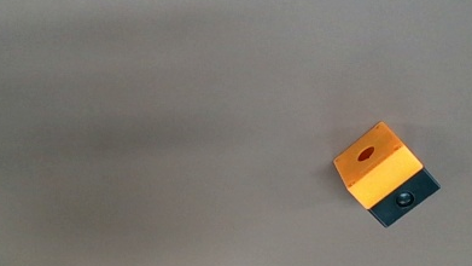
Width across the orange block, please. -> 6.8cm.
